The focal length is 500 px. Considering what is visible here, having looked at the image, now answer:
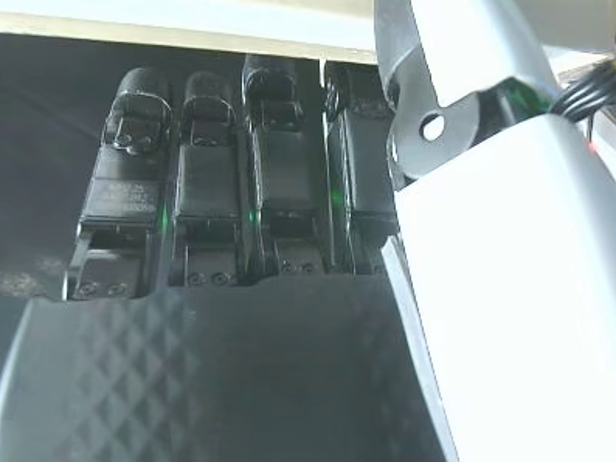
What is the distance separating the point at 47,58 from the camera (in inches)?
21.66

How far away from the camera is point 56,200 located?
0.554m

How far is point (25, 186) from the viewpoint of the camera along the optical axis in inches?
21.34

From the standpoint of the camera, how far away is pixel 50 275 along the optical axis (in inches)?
21.81

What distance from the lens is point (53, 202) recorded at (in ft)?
1.812
